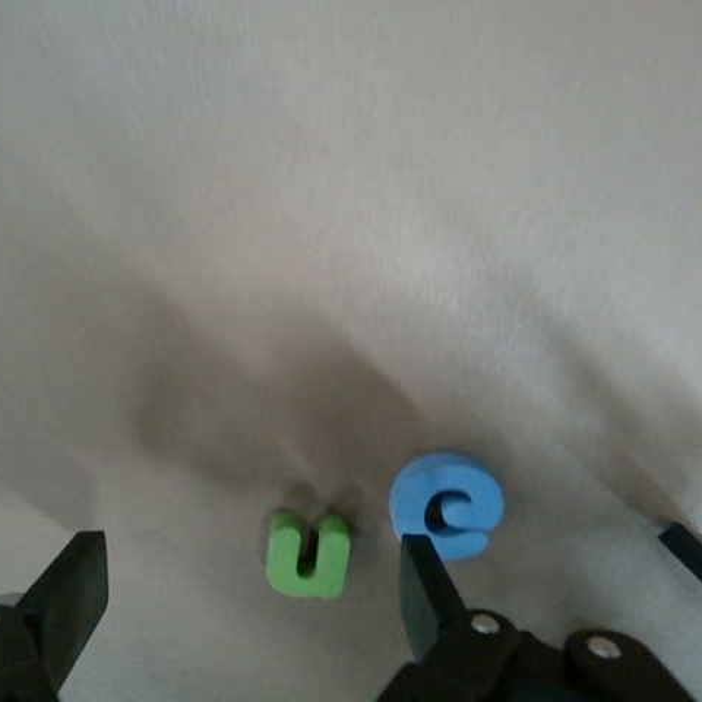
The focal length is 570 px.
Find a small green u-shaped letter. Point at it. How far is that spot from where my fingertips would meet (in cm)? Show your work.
Where the fingertips would meet: pixel (252, 571), depth ≈ 16.4 cm
Small green u-shaped letter: pixel (294, 576), depth ≈ 16.1 cm
Ahead = object depth - fingertip depth = 16.1 - 16.4 = -0.3 cm
Right of the fingertips ≈ 1.2 cm
Down from the fingertips ≈ 0.0 cm
Total distance = √(ahead² + right² + down²) = √((-0.3)² + 1.2² + 0.0²) = 1.2 cm
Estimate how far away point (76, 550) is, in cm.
13.9
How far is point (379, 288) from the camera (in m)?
0.145
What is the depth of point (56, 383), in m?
0.151
